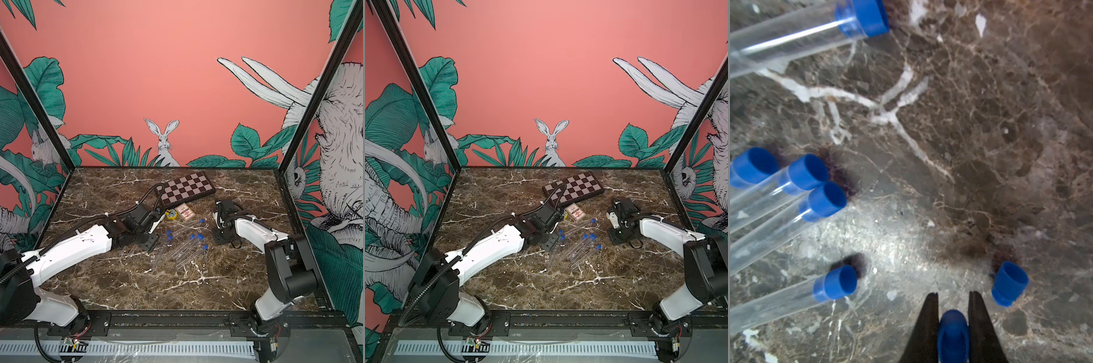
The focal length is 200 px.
* **camera depth of point x=1063, y=108:** 89 mm
* **the blue stopper at x=953, y=333 distance from lens:** 76 mm
* **measured depth of point x=1065, y=97:** 88 mm
* **depth of point x=864, y=109:** 113 mm
* **sensor-to-point x=1055, y=36 distance:** 85 mm
* **Euclidean the blue stopper at x=953, y=333–point x=1068, y=179:** 88 mm
* **direct distance point x=1065, y=97–point x=1063, y=108:** 5 mm
